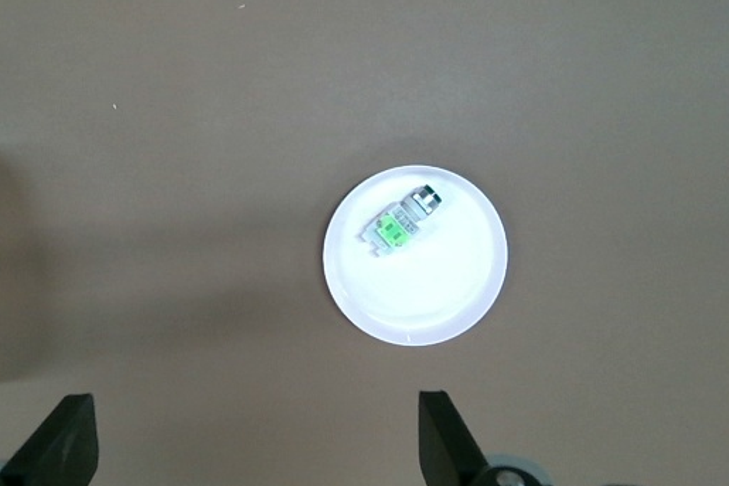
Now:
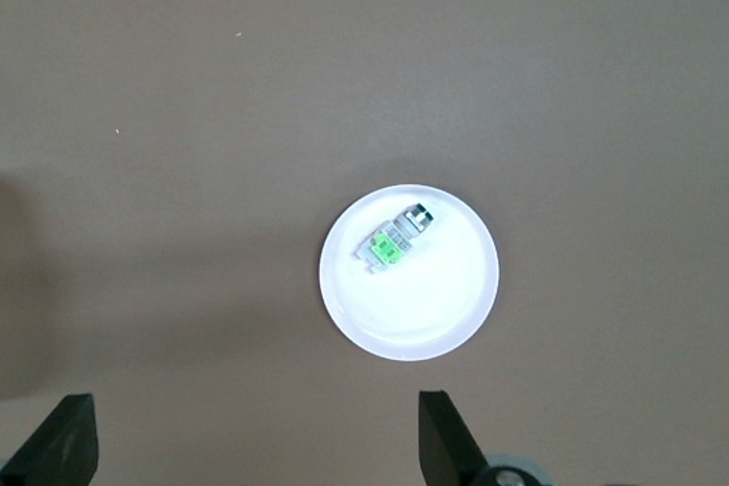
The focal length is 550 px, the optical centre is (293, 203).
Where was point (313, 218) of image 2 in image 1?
[317, 199]
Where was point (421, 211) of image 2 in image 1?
[429, 193]
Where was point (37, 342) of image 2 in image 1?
[31, 324]
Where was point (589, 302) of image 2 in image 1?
[598, 288]
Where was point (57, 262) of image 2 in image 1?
[52, 242]
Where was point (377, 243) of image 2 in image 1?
[383, 225]
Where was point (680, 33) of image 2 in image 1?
[700, 11]
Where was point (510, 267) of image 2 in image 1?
[518, 252]
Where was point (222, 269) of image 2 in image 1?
[223, 251]
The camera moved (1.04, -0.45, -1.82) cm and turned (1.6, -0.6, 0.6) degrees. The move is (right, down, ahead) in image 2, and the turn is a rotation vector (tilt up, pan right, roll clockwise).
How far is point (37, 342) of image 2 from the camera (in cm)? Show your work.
Same point in image 1: (31, 324)
Lens distortion: small
Without the rotation = (31, 324) rotated by (-1.6, 0.6, -0.6) degrees = (38, 342)
Shift in x = 38 - 37 = 1 px, too small to triangulate
Depth ≈ 61.4 cm
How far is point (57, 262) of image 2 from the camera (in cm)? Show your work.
Same point in image 1: (52, 242)
Lens distortion: small
Without the rotation = (52, 242) rotated by (-1.6, 0.6, -0.6) degrees = (59, 260)
Shift in x = 59 - 57 = 2 px, too small to triangulate
Depth ≈ 60.8 cm
